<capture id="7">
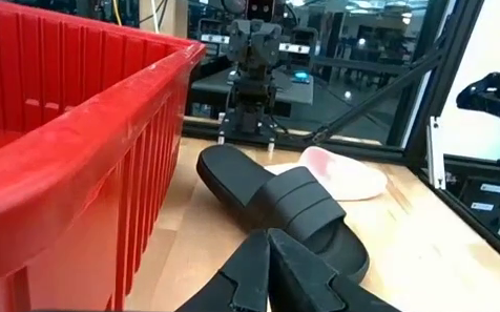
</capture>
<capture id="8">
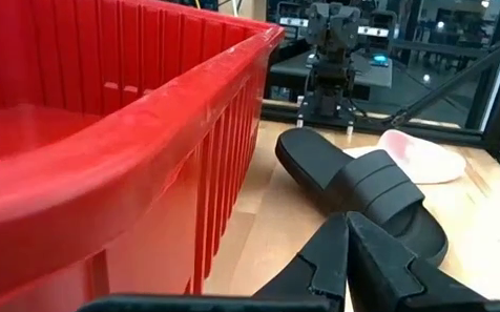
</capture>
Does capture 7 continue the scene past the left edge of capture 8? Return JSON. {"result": "no"}
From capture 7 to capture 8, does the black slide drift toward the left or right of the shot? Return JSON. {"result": "right"}
